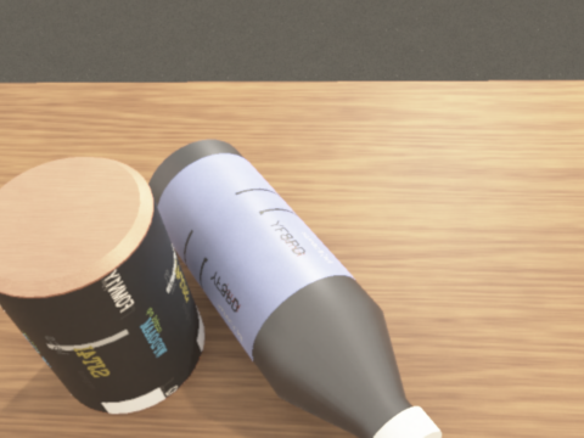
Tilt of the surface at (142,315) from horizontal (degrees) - 90 degrees
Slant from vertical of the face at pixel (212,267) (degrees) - 37 degrees
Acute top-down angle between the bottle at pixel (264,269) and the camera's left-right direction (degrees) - 57 degrees
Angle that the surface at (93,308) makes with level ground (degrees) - 90 degrees
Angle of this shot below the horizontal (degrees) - 49 degrees
